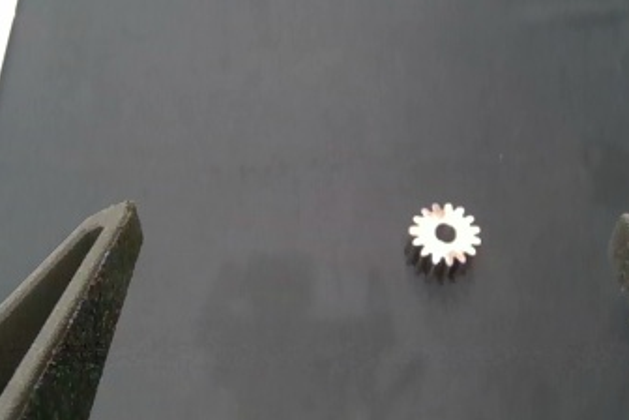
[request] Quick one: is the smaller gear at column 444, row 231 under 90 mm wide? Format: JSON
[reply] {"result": true}
